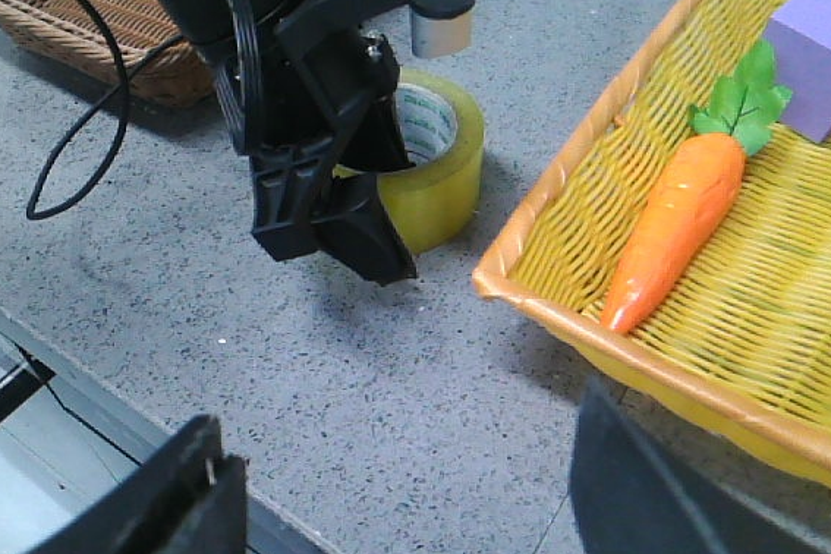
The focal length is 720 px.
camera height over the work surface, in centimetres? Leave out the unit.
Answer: 29.8
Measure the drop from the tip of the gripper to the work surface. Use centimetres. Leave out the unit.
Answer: 18.9
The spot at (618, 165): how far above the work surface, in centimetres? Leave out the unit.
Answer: 4.3
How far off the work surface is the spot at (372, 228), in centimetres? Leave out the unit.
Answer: 7.4
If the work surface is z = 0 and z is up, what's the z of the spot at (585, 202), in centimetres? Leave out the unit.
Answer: 4.8
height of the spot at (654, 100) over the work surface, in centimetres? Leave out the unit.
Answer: 4.7
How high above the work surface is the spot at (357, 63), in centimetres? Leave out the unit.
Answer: 12.7
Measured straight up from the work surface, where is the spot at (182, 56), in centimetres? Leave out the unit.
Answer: 6.2
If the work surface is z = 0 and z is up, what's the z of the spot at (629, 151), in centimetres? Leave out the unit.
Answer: 4.2
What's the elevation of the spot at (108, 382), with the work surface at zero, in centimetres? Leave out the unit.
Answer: 0.0
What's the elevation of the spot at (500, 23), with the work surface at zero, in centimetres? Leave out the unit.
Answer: 0.0
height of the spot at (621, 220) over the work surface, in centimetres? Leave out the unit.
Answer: 2.6
